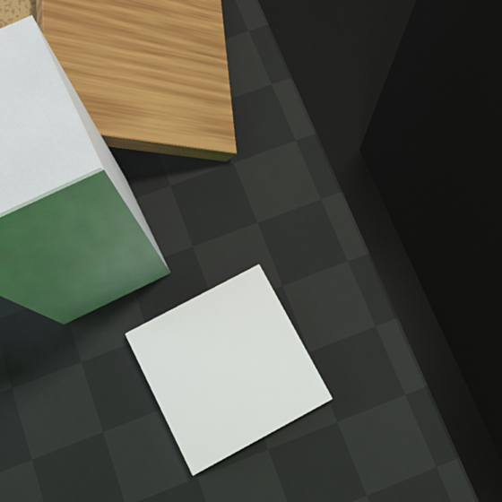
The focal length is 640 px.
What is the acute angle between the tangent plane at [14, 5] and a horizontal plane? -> around 0°
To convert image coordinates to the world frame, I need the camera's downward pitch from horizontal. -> around 76°
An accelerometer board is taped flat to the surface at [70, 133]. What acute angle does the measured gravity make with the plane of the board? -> around 90°
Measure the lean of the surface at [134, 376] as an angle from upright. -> around 90°
